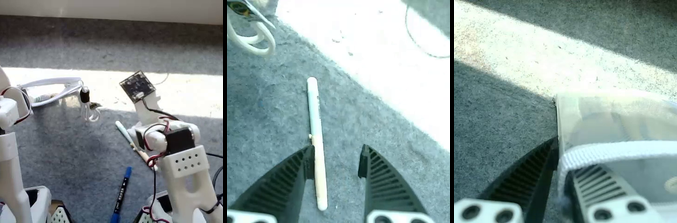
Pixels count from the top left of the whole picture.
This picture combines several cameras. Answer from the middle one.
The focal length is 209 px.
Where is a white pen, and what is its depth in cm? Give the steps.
Pixel: (316, 140)
Opposite edges: (310, 77), (322, 210)
Apparent size = sqrt((322 - 310)^2 + (210 - 77)^2) = 134 px
Actual size ≈ 14.6 cm
Distance from the camera = focal length * actual size / apparent size = 209 * 14.6 / 134 = 22.8 cm
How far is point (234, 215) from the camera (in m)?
0.07
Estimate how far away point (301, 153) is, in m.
0.12
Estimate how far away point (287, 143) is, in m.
0.23
